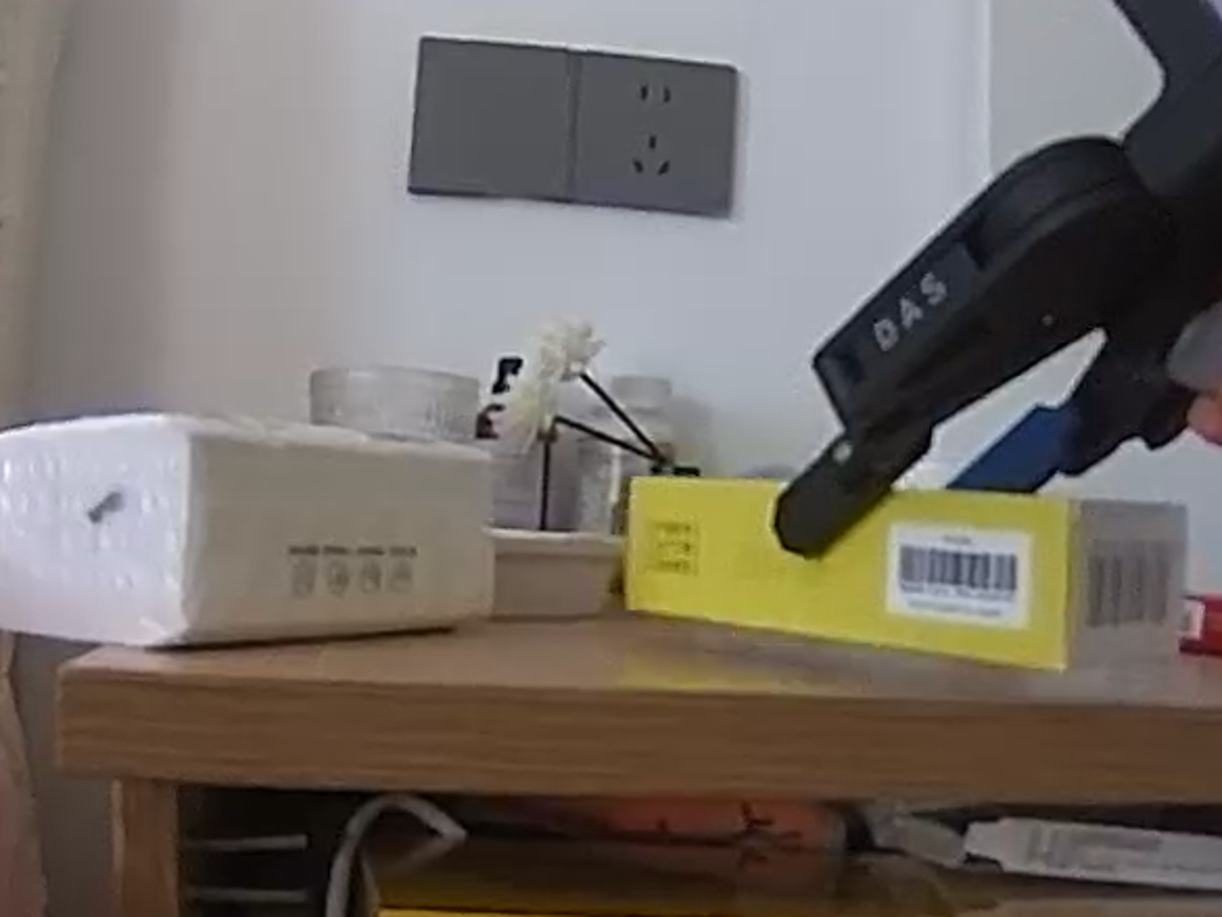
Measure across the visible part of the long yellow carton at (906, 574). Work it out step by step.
Real size ≈ 16.6 cm
Edges: (628, 559), (1183, 589)
Size in the image = sqrt((1183 - 628)^2 + (589 - 559)^2) = 556 px
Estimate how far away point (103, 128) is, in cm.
73.6
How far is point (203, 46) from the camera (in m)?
0.744
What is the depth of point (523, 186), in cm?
78.8
